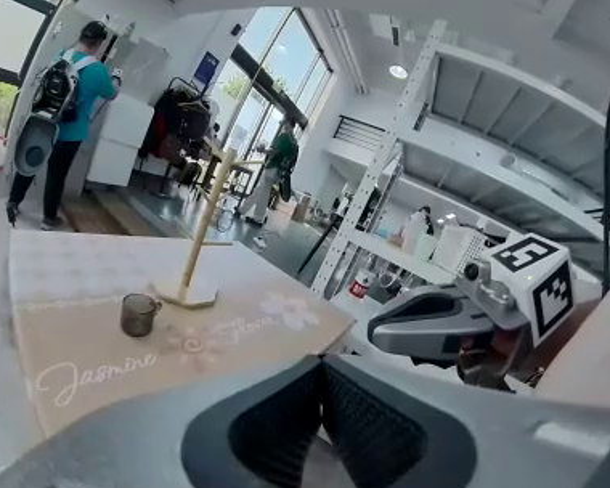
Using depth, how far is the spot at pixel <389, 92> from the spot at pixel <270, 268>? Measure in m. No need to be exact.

6.5

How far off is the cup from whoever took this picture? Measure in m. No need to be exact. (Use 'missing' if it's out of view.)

0.3

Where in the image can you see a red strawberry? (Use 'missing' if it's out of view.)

missing

